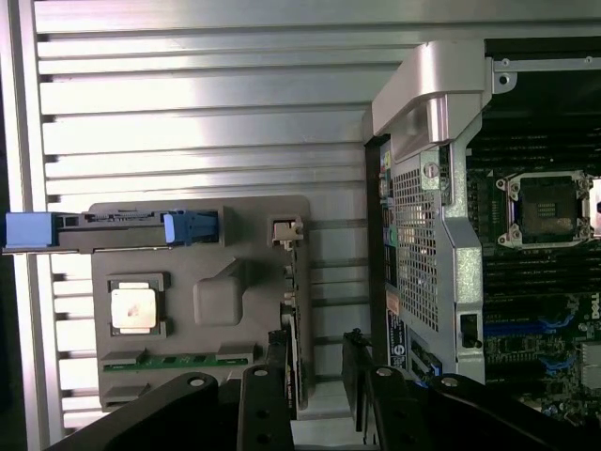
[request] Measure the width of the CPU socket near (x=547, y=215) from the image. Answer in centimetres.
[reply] I'd say 8.3 centimetres.
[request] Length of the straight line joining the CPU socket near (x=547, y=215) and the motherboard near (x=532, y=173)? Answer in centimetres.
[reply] roughly 4.5 centimetres
